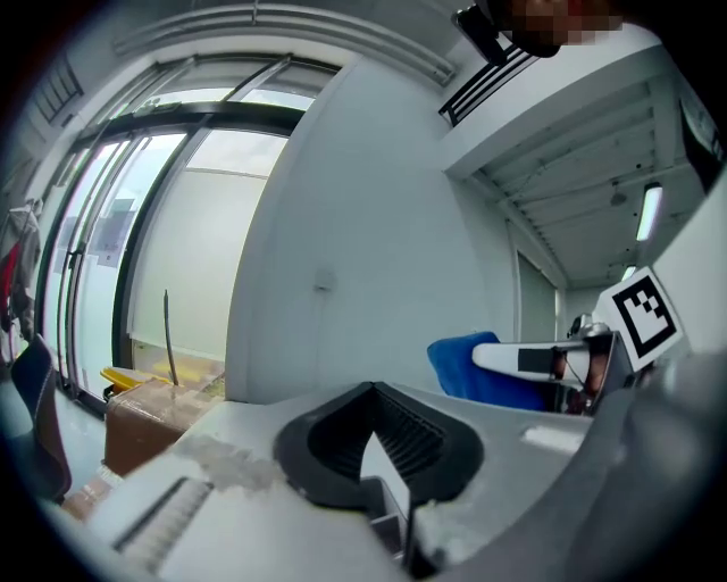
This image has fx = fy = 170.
<question>Say the depth of the spot at <476, 262>. No need to be exact.</question>
<answer>Maybe 46 inches.</answer>
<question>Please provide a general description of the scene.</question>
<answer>The photo is a wide-angle view of a bright indoor space with plain pale walls and large glass doors on the left. A pale surface with a black, rounded piece occupies the foreground, and a blue object and a white panel bearing a black-and-white square marker are on the right. An upper level with a railing is visible above, and a ceiling light is lit on the right.</answer>
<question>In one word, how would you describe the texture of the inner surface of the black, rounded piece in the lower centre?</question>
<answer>Ribbed</answer>
<question>Please report how much more distance separates the camera from the spot at <492, 260> than from the spot at <324, 219>. No need to be exact.</question>
<answer>Roughly 21 inches farther from the camera.</answer>
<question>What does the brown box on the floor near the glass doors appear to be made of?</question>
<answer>The brown box appears to be made of cardboard.</answer>
<question>Tell me if the spot at <477, 339> is beyond 20 inches from the camera.</question>
<answer>No</answer>
<question>Am I right that the spot at <364, 308> is closer to the camera than the cloth at <468, 367>, or not?</question>
<answer>No</answer>
